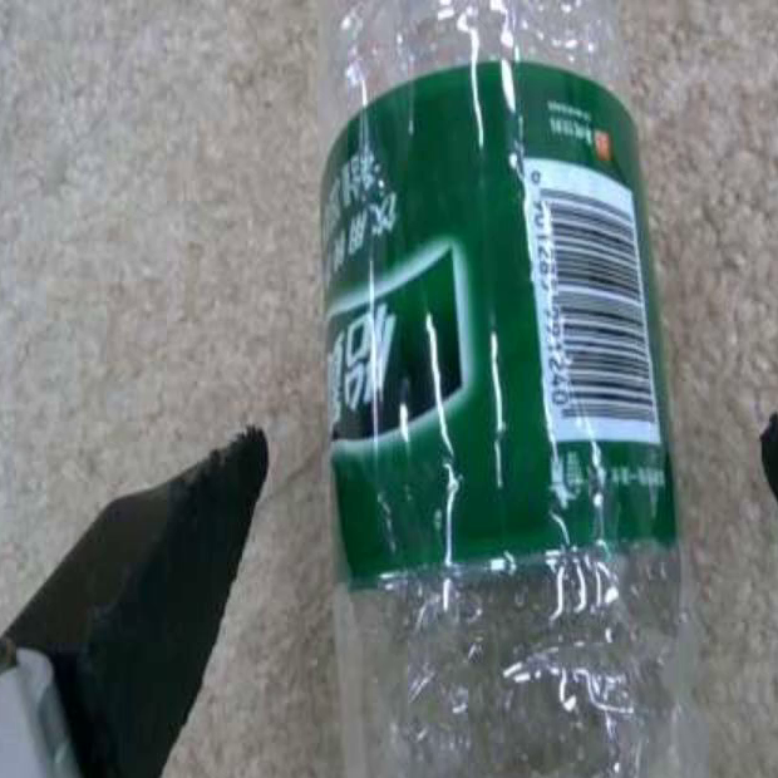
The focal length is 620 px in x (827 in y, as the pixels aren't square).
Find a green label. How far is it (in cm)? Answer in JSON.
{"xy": [498, 409], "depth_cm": 8.2}
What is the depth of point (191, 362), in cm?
15.9
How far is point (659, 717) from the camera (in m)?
0.091
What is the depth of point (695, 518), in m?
0.130
